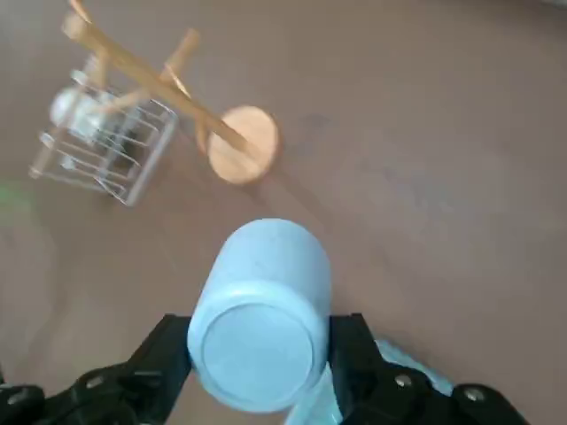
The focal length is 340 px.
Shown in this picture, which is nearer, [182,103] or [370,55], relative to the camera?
[182,103]

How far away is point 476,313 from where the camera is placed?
45.4 cm

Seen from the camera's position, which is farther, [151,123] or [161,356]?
[151,123]

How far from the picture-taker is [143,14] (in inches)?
33.44

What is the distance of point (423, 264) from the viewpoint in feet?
1.613

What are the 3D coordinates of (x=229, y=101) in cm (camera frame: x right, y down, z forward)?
(-11.5, -23.1, 68.9)

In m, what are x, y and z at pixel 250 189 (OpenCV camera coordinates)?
(-0.066, -0.050, 0.634)

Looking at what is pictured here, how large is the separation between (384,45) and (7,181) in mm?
1068

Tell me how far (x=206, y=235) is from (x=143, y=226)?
17.1 cm

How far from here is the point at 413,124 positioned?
53.1 cm

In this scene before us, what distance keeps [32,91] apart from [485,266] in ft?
4.053

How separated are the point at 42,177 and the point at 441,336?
1010 millimetres

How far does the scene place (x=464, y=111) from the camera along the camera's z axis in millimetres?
502

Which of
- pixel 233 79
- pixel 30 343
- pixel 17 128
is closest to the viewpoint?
pixel 233 79

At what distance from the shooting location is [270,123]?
62.4 cm

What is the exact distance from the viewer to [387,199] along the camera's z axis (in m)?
0.528

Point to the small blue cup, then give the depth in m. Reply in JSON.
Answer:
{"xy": [271, 256], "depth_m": 0.131}

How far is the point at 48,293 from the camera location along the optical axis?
0.825 m
